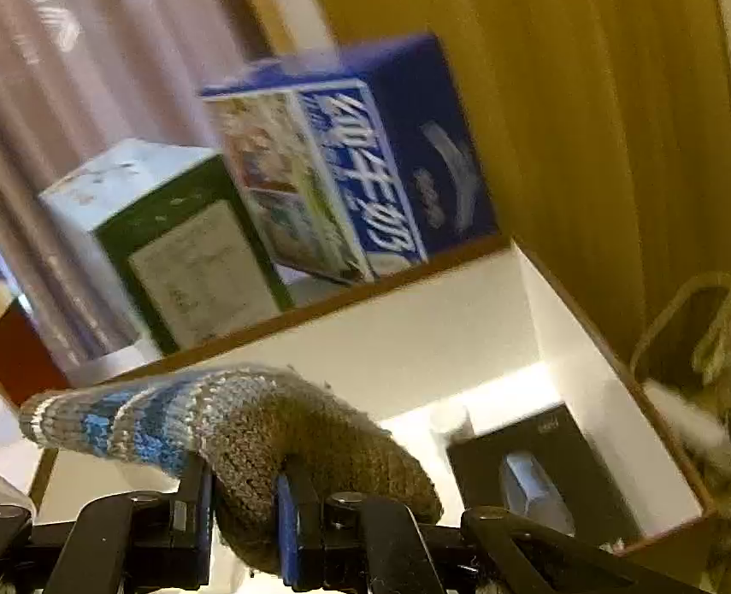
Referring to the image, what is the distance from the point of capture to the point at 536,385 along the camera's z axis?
455 millimetres

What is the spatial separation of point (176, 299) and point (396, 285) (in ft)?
0.637

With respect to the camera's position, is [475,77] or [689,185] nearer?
[475,77]

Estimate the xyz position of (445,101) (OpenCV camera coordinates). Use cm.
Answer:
(6.9, -15.6, 50.0)

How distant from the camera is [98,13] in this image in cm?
121.9

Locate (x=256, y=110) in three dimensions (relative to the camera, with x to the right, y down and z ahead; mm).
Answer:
(-97, -175, 576)

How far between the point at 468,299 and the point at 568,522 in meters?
0.173

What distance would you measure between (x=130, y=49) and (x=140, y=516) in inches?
55.70

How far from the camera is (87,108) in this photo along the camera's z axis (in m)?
1.291

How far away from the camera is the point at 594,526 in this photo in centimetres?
29.9

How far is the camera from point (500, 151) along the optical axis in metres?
0.690

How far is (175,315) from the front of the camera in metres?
0.511

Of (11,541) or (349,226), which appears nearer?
(11,541)

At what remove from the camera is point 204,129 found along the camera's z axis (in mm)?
1426

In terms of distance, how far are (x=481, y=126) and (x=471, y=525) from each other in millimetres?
632

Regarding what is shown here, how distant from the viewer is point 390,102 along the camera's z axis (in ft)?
1.526

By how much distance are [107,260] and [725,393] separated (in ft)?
2.504

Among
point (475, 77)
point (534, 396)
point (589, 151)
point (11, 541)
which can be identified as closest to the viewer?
point (11, 541)

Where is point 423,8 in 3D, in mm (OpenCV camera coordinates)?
(68, -289, 602)

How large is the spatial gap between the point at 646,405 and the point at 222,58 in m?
1.293

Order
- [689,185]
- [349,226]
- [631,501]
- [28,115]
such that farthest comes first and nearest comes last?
[28,115], [689,185], [349,226], [631,501]

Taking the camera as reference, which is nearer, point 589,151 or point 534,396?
point 534,396

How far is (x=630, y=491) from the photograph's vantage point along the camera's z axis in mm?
304
